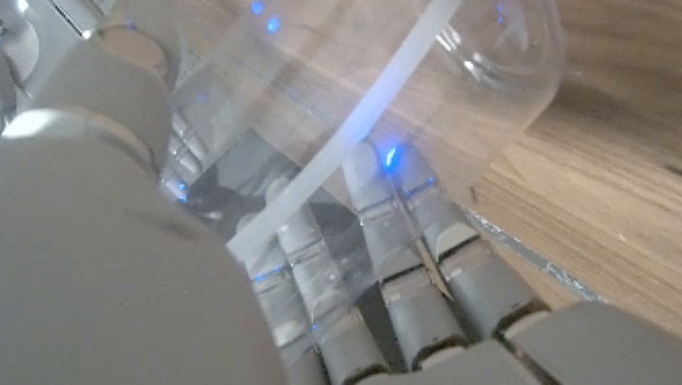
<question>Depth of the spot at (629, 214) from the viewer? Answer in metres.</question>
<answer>I'd say 0.202m.</answer>
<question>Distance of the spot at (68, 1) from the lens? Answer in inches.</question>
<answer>Roughly 15.3in.</answer>
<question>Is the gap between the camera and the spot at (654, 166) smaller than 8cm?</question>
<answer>no</answer>
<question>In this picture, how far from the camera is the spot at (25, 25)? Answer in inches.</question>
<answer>The camera is 15.0in from the spot at (25, 25).</answer>
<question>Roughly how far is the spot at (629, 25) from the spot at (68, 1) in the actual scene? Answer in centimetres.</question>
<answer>They're about 39.5cm apart.</answer>
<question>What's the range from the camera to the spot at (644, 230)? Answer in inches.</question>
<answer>Estimated at 7.9in.</answer>
